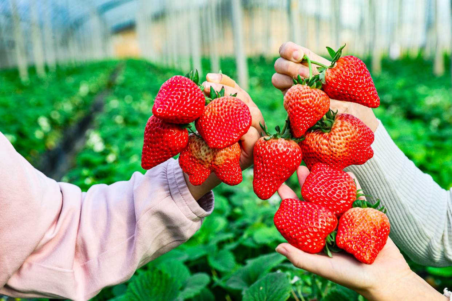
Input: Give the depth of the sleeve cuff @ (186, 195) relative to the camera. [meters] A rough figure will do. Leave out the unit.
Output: 0.50
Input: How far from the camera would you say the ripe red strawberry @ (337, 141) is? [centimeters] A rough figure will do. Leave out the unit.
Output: 44
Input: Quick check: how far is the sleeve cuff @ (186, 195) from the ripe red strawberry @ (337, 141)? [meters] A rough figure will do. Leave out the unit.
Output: 0.17
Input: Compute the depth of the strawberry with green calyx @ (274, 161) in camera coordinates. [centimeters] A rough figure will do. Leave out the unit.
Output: 44
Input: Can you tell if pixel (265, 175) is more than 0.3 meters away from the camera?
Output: yes
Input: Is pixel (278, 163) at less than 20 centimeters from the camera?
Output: no
